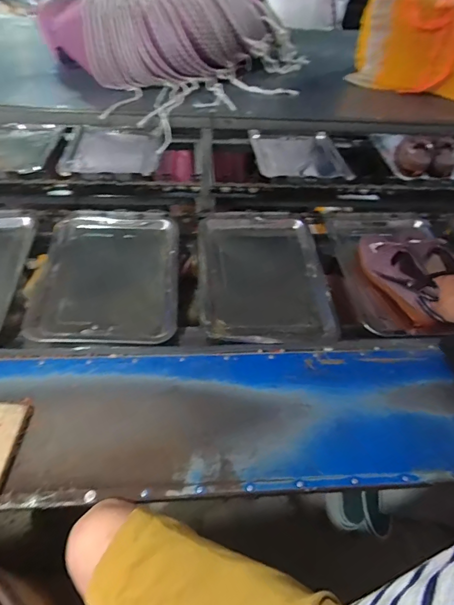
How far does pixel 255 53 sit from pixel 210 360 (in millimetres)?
543

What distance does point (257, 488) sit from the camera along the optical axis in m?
0.58

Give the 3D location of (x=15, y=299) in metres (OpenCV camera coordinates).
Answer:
(-0.386, -0.006, 0.684)

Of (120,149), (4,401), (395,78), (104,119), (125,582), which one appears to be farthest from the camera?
(120,149)

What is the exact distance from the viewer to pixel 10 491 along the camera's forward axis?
1.829 feet

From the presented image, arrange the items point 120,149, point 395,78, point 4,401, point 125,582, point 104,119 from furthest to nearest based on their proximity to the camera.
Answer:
point 120,149, point 395,78, point 4,401, point 104,119, point 125,582

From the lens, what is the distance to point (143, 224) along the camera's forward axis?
888mm

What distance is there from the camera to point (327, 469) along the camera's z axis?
0.61 meters

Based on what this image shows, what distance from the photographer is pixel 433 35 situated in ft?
2.06

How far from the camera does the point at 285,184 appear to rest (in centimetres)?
105.6

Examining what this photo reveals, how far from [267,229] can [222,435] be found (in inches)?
19.08

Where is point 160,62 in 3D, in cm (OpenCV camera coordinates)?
(-10.0, -36.2, 56.6)

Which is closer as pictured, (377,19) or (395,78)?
(377,19)

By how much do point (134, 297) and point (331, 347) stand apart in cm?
40.3

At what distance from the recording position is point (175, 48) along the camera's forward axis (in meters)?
0.55

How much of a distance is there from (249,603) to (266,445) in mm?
219

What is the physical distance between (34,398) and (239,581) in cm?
43.4

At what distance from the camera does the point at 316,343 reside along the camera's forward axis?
30.06 inches

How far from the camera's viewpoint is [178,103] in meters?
0.57

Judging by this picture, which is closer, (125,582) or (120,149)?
(125,582)

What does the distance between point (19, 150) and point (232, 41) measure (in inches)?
35.11

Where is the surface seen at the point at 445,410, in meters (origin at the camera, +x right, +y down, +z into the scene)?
(0.409, 0.201, 0.702)

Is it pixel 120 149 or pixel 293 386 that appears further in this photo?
pixel 120 149
